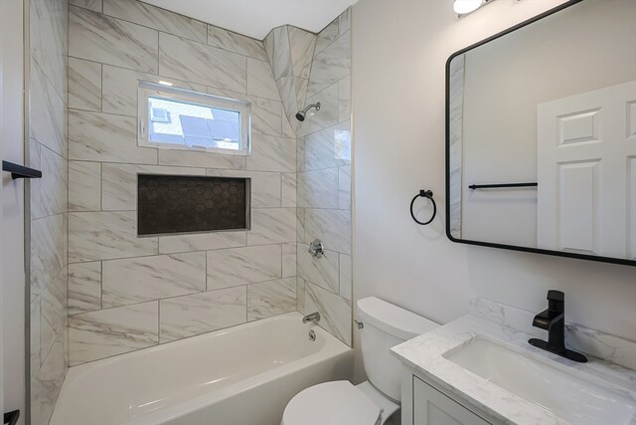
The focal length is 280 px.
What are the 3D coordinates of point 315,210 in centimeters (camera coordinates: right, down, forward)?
(-2, -2, 227)

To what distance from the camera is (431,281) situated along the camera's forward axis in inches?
56.6

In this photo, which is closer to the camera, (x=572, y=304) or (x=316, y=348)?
(x=572, y=304)

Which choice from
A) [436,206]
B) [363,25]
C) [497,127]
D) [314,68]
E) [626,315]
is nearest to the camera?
[626,315]

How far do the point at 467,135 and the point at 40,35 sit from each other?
6.09 ft

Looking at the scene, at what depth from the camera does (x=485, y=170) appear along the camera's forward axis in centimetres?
119

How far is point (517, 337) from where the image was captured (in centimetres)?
107

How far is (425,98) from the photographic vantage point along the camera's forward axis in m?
1.43

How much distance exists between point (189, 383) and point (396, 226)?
1801 mm

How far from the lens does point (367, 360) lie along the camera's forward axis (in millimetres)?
1523

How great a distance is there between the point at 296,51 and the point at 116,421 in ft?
8.89

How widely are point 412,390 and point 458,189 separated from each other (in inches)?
32.9

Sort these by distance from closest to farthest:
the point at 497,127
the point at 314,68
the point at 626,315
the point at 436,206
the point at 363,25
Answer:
the point at 626,315 < the point at 497,127 < the point at 436,206 < the point at 363,25 < the point at 314,68

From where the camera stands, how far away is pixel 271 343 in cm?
234

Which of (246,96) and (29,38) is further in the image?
(246,96)

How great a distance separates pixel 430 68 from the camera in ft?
4.63

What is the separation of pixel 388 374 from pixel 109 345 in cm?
176

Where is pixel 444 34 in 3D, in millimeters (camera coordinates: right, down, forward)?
(601, -844, 1345)

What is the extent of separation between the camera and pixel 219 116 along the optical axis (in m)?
2.27

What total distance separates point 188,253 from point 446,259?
1729 mm

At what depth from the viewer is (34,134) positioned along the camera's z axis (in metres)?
1.11

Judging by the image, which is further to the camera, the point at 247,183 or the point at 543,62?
the point at 247,183

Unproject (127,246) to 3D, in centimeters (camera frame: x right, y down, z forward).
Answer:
(-127, 23, 189)
